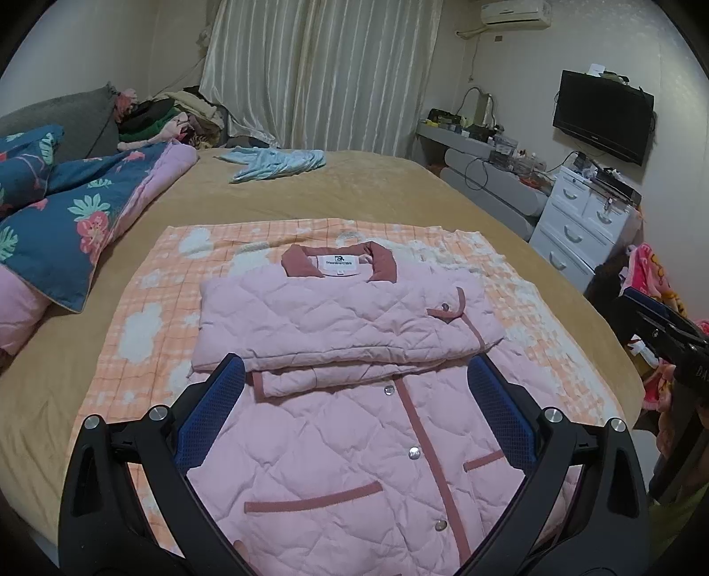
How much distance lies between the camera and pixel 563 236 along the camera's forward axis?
1.24 metres

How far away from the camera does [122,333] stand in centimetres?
35.8

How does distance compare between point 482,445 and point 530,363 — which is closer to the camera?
point 482,445

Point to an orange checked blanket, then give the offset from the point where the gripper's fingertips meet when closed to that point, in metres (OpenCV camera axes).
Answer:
(146,319), offset (-0.384, 0.034, 0.265)

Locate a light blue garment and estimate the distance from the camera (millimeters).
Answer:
[275,162], 1094 millimeters

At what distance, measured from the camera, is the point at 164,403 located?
0.911 feet

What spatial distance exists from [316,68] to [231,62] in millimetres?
811

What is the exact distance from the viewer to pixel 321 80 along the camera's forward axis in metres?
2.07

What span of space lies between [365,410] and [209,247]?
0.51 metres

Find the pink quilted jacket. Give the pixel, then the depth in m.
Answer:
(355, 399), 0.327 m

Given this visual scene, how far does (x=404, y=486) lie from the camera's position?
23.2 centimetres

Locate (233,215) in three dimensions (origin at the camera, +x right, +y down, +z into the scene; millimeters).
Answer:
(-360, -199, 741)

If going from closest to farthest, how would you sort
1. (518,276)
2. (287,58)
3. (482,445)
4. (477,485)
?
1. (477,485)
2. (482,445)
3. (518,276)
4. (287,58)

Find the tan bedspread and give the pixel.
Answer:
(399, 195)

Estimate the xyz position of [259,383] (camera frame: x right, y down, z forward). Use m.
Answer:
(-0.115, 0.122, 0.302)

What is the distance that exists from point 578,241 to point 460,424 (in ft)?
4.76

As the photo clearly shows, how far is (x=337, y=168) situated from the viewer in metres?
1.27

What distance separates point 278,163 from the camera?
3.558 ft

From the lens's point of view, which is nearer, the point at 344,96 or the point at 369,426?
the point at 369,426

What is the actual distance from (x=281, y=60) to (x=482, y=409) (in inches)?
110.66

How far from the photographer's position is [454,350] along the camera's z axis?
374 millimetres
